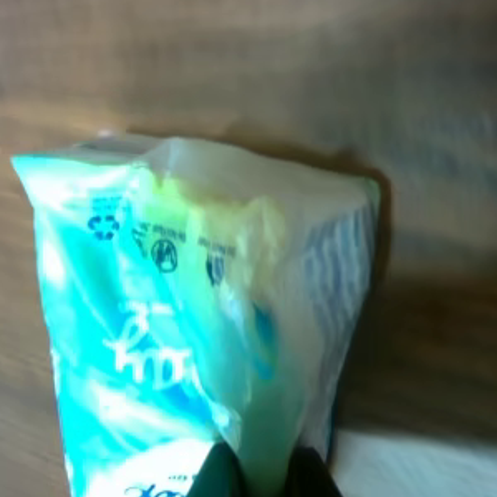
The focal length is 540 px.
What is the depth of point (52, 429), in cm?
14.5
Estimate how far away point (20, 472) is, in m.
0.16
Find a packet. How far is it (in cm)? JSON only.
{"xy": [206, 239], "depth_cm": 7.5}
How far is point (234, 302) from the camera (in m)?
0.07
